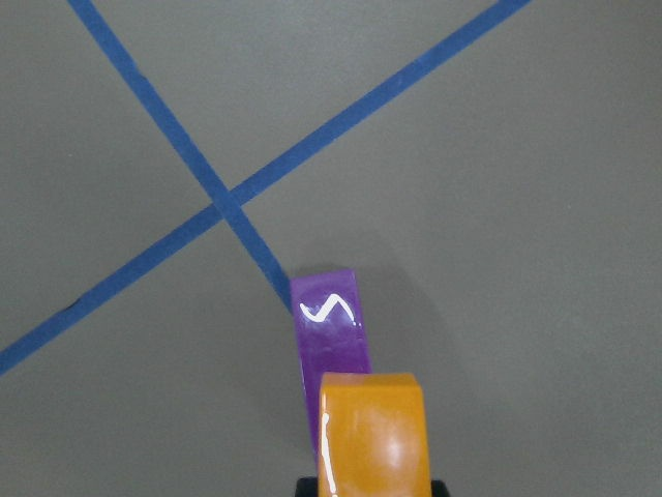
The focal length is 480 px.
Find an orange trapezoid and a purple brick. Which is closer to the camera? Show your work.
Orange trapezoid: at (373, 440), depth ≈ 13.6 cm
Purple brick: at (331, 327), depth ≈ 21.2 cm
Comparison: 13.6 < 21.2
Closer to the camera: orange trapezoid
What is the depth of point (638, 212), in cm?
23.9
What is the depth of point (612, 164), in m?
0.24
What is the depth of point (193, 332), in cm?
24.1
